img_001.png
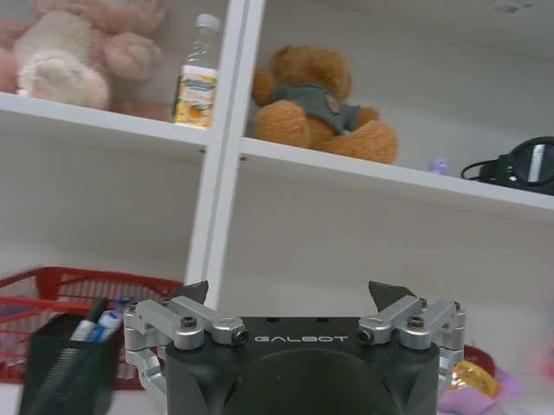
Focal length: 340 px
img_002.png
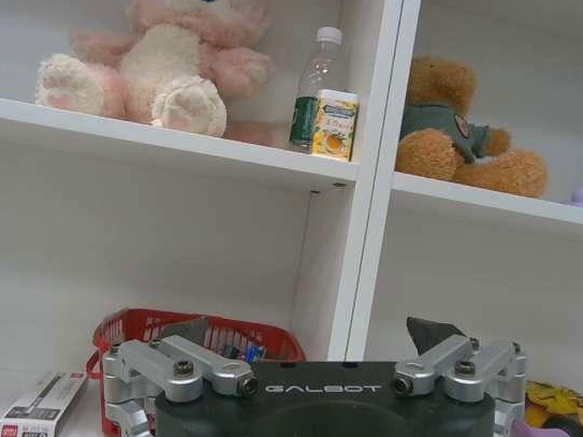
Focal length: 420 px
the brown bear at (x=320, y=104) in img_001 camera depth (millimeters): 511
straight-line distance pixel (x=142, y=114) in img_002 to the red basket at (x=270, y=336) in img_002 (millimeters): 359
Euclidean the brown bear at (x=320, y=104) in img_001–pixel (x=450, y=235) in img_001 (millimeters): 402
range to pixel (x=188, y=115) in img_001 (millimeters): 403
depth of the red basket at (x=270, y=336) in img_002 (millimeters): 630
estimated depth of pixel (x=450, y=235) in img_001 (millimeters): 691
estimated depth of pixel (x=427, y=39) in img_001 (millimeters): 665
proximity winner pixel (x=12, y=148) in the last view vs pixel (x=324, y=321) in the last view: pixel (x=324, y=321) in the last view
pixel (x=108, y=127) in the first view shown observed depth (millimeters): 358
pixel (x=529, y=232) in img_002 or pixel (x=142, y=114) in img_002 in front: pixel (x=142, y=114) in img_002
